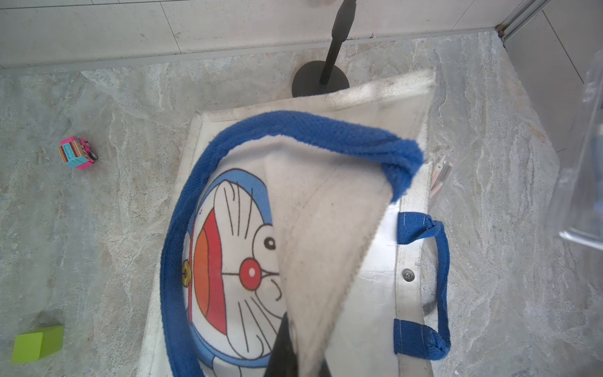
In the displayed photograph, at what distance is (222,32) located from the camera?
39.7cm

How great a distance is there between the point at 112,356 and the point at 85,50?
0.463m

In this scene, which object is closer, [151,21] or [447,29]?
[151,21]

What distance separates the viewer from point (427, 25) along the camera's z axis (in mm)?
473

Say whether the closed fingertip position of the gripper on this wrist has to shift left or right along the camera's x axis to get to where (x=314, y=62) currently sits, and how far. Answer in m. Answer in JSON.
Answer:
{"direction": "right", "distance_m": 0.037}

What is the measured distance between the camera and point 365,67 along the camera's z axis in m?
0.438

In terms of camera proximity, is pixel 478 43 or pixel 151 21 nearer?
pixel 151 21

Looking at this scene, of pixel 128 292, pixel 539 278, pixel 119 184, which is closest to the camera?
pixel 128 292

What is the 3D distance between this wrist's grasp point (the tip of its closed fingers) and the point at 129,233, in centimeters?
33.3

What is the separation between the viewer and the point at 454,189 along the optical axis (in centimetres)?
39.7

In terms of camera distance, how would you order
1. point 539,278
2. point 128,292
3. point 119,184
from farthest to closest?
point 539,278 > point 119,184 > point 128,292

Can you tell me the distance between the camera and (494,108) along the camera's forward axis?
457 millimetres

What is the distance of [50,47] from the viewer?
0.354 m

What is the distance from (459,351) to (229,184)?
43.4cm

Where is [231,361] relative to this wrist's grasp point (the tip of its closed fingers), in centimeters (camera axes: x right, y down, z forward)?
(-3.7, 3.9, 2.5)

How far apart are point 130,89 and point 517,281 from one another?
75.2 cm

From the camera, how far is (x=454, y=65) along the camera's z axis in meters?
0.471

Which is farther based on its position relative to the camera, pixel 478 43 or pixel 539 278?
pixel 478 43

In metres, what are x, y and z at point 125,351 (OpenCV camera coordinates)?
(-0.229, 0.198, 0.284)

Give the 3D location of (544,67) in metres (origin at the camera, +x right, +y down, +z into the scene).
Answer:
(0.561, -0.268, 0.475)

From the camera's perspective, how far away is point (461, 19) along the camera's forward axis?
1.564 feet

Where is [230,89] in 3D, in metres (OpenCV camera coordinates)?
(-0.120, -0.181, 0.389)

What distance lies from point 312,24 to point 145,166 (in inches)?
15.51

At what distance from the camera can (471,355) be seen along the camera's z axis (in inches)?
13.22

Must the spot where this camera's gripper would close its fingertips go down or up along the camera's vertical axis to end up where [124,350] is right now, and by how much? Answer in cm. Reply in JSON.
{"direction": "down", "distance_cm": 14.6}

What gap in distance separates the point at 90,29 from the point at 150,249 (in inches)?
13.90

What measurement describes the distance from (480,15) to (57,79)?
85.5 centimetres
